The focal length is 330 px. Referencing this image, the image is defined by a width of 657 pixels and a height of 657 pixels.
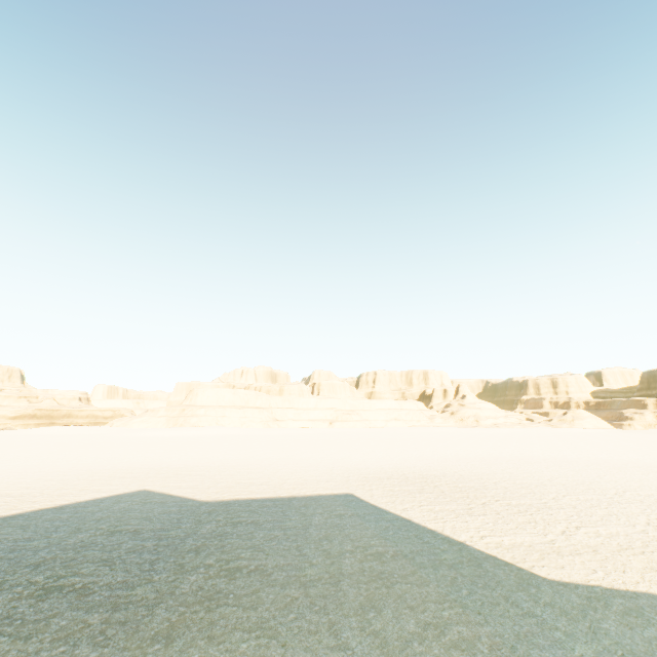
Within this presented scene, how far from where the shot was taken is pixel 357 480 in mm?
18734

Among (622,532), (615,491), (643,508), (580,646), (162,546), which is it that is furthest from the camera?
(615,491)

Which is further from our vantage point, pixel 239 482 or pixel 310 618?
pixel 239 482

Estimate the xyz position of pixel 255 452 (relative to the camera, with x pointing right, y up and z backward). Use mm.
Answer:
(-7359, -12403, -32938)

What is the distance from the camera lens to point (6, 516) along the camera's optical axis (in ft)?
39.4

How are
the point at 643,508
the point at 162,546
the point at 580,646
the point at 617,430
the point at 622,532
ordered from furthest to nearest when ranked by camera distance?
the point at 617,430, the point at 643,508, the point at 622,532, the point at 162,546, the point at 580,646

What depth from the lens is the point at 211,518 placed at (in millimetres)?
11836

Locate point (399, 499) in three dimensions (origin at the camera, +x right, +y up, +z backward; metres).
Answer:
(3.18, -7.63, -14.66)

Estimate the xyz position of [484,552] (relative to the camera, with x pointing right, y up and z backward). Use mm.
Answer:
(4257, -6140, -8992)

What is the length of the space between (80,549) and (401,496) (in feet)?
39.6

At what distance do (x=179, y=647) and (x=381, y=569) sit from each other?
4644mm

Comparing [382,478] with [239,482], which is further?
[382,478]

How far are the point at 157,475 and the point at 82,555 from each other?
12.4 meters

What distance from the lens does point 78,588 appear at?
7078 millimetres

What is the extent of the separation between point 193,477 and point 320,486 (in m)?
7.92

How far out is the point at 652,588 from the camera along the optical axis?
715cm

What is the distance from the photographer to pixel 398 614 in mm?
6199

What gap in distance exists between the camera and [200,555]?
8742 mm

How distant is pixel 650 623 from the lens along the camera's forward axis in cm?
595

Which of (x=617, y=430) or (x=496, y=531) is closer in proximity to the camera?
(x=496, y=531)

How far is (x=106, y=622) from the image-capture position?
19.5 ft

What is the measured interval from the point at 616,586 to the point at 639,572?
132cm

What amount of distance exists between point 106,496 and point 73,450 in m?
25.8
